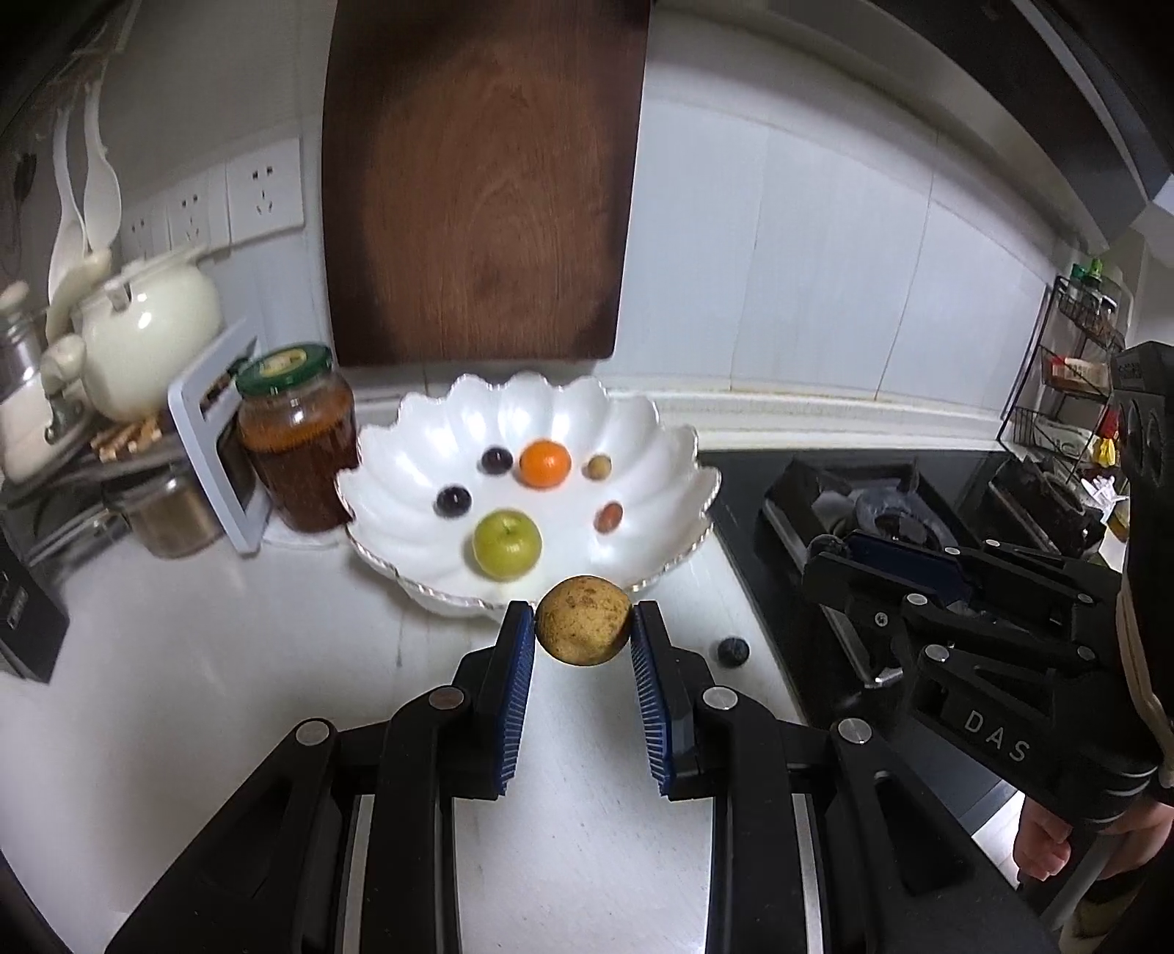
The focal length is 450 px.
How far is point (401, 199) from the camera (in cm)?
28.9
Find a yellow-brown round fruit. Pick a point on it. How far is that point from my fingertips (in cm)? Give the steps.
Where the fingertips would meet: at (580, 615), depth ≈ 13.1 cm
Yellow-brown round fruit: at (580, 624), depth ≈ 11.4 cm
Forward = object depth - fingertip depth = 11.4 - 13.1 = -1.7 cm
Right of the fingertips ≈ 0.0 cm
Down from the fingertips ≈ -0.2 cm
Straight-line distance = √(forward² + right² + down²) = √((-1.7)² + 0.0² + (-0.2)²) = 1.7 cm
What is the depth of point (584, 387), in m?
0.432
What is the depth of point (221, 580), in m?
0.289
